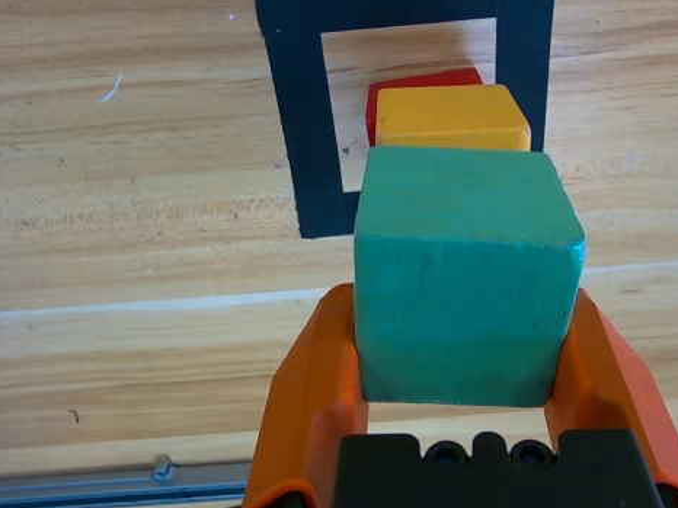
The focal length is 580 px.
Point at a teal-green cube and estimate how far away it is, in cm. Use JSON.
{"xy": [469, 236], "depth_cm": 9.6}
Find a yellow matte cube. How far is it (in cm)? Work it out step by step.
Position in the image: (447, 115)
Edges: (377, 117), (524, 117)
Size in pixels = 524 − 377 = 147 px
Real size ≈ 3.8 cm
Distance = focal length × real size ÷ size in pixels = 580 × 3.8 ÷ 147 = 15.0 cm
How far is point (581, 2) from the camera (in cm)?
19.9
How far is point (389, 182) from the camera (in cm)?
11.1
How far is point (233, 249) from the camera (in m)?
0.248
